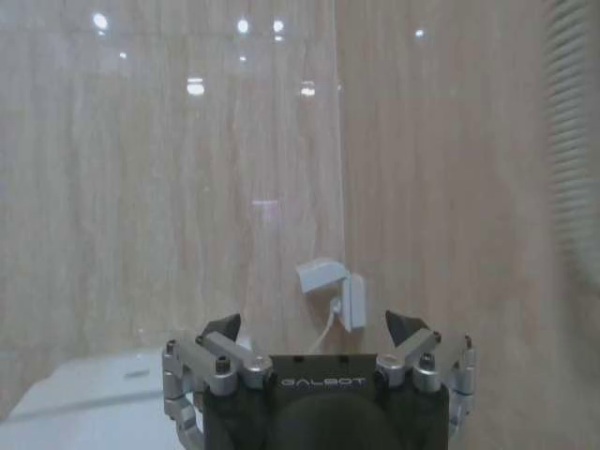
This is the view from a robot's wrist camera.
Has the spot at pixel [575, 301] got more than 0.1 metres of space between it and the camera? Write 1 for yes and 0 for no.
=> 1
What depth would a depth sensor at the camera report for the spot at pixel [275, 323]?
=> ~0.832 metres
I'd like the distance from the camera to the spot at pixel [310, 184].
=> ~0.857 metres
